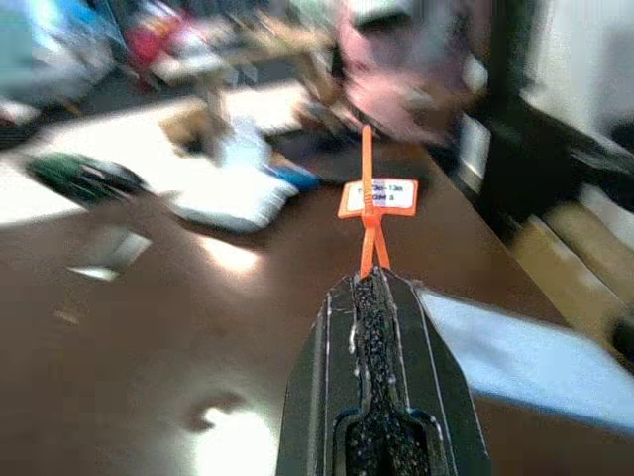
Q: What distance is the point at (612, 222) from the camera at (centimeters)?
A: Roughly 97.9 cm
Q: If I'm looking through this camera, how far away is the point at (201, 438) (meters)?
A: Roughly 0.302 m
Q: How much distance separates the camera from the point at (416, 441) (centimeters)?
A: Roughly 6.5 cm
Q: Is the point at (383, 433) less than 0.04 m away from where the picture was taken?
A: No
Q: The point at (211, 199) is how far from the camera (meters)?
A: Roughly 0.530 m
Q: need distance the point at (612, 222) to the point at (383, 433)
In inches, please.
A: Roughly 45.4 in
